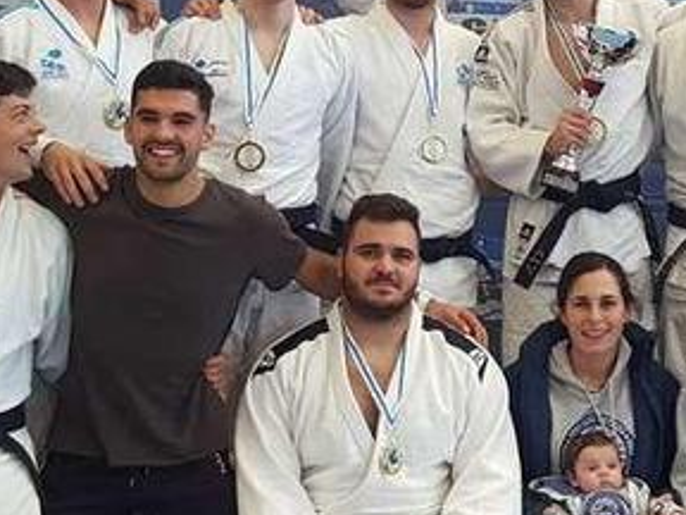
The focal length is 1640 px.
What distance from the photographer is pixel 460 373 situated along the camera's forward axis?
3.62m

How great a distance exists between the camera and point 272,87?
3.93m

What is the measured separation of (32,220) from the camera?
3.57 meters

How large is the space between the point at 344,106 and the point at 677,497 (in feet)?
4.07

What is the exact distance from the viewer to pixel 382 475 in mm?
3553

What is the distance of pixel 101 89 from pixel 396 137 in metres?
0.69

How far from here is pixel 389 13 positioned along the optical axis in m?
4.12

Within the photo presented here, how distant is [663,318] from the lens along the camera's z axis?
4.02 m

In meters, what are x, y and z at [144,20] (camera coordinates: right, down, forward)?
(-0.46, -0.55, 3.99)

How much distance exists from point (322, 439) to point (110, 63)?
39.5 inches

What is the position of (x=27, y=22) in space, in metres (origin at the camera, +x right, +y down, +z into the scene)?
(-0.69, -0.52, 3.87)

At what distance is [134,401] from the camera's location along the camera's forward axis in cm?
359

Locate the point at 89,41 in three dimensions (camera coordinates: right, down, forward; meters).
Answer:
(-0.56, -0.49, 3.88)

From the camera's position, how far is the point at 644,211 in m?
4.11

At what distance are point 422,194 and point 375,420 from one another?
667mm

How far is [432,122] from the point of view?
13.2ft

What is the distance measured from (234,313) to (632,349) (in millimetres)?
905

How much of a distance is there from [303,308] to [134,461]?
0.69 meters
